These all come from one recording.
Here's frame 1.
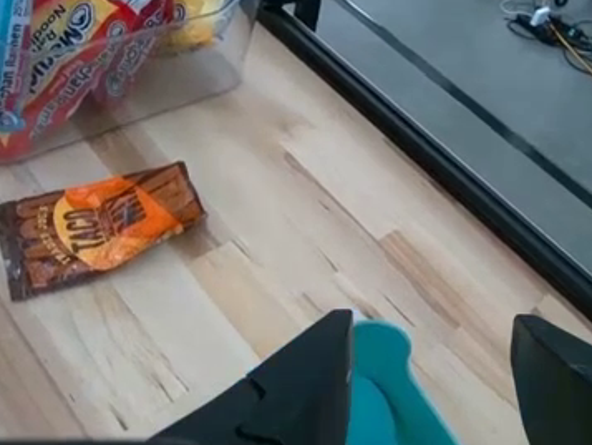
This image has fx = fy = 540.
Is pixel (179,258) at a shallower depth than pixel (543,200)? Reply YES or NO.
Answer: YES
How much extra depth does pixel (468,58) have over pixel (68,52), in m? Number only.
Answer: 2.121
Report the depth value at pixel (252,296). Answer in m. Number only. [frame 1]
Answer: 0.370
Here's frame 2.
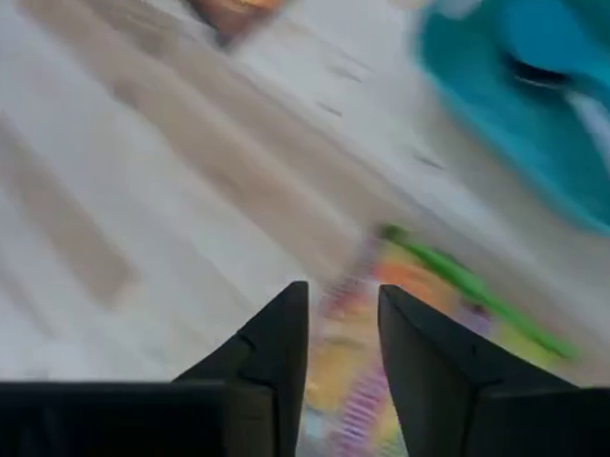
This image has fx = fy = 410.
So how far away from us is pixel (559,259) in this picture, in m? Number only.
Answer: 0.226
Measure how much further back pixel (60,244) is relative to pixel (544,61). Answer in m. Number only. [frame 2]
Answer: 0.116
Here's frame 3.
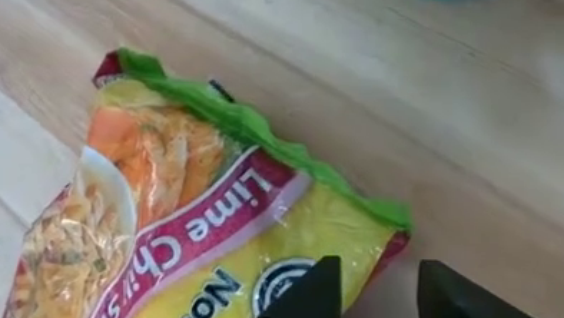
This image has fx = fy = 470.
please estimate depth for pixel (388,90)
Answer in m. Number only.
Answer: 0.147
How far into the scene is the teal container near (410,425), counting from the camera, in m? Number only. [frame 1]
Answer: 0.302
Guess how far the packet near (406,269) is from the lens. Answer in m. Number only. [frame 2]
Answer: 0.218
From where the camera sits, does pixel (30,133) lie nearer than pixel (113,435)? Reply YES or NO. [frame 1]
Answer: NO
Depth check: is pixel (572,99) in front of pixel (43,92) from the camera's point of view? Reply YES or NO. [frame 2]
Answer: YES
